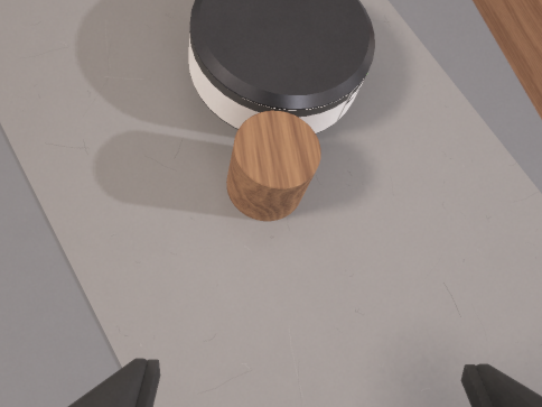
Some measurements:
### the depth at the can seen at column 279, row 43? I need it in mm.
I'd estimate 246 millimetres.

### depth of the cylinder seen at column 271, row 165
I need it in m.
It's 0.221 metres away.

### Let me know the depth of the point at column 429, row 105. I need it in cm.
Its depth is about 28.9 centimetres.

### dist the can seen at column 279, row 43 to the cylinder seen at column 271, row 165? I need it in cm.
My estimate is 6.1 centimetres.

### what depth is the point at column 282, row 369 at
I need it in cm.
Approximately 22.6 centimetres.

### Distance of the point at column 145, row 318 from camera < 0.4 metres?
yep

